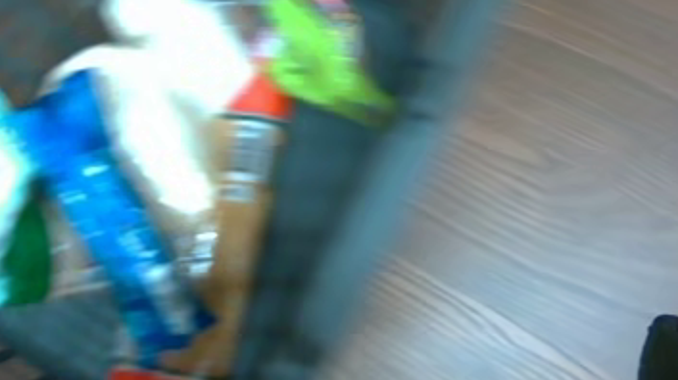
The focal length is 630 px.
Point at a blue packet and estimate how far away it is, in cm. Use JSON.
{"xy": [58, 123], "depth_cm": 37.7}
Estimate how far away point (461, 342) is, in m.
0.45
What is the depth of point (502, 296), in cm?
45.8
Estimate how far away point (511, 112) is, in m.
0.49
